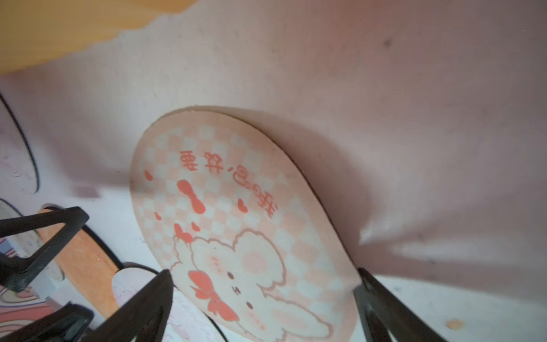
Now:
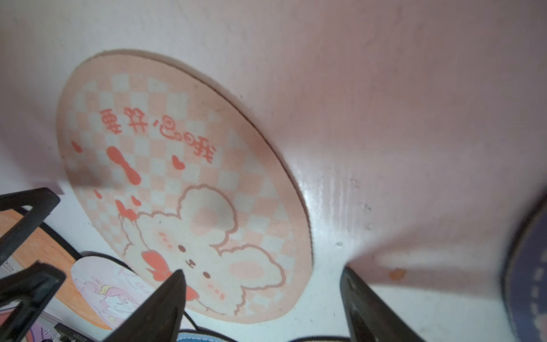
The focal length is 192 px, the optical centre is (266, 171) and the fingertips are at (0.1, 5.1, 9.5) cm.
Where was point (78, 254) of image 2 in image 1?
[121, 264]
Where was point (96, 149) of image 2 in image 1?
[167, 180]
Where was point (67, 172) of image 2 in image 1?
[131, 194]
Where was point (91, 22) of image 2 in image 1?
[189, 83]
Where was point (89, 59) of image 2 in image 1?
[181, 110]
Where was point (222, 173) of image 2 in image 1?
[280, 231]
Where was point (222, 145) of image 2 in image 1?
[284, 207]
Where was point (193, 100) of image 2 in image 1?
[268, 160]
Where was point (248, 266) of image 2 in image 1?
[291, 317]
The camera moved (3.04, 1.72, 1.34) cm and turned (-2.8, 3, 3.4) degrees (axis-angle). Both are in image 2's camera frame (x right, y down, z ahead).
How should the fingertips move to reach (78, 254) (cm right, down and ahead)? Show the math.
Match in image 1: (121, 264)
Lens distortion: small
Corrected for the turn = (121, 264) rotated by (2.8, -3, -3.4) degrees = (114, 265)
Disparity in x = 114 - 78 = 36 px
Pixels from centre = 114 - 266 = -152 px
Depth = (focal length * move right - pixels from centre * move ahead) / disparity = (192 * 3.04 - (-152) * 1.34) / 36 = (583.68 - (-203.68)) / 36 = 787.36 / 36 = 21.9 cm
Right of the camera ~ -21.6 cm
Down from the camera ~ 8.9 cm
From the fingertips = (right, down, depth) - fingertips = (-21.6, 8.9, 21.9) - (0.1, 5.1, 9.5) = (-21.7, 3.8, 12.4) cm
Is that point where the fingertips would close? no
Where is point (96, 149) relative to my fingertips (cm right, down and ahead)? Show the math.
Match in image 1: (167, 180)
Lens distortion: small
Corrected for the turn = (167, 180) rotated by (2.8, -3, -3.4) degrees = (155, 177)
Disparity in x = 155 - 96 = 59 px
Pixels from centre = 155 - 266 = -111 px
Depth = (focal length * move right - pixels from centre * move ahead) / disparity = (192 * 3.04 - (-111) * 1.34) / 59 = (583.68 - (-148.74)) / 59 = 732.42 / 59 = 12.4 cm
Right of the camera = (x - centre x) * depth / focal length = (96 - 266) * 12.4 / 192 = -11.0 cm
Down from the camera = (y - centre y) * depth / focal length = (149 - 171) * 12.4 / 192 = -1.4 cm
From the fingertips = (right, down, depth) - fingertips = (-11.0, -1.4, 12.4) - (0.1, 5.1, 9.5) = (-11.1, -6.5, 2.9) cm
Is that point where the fingertips would close? no
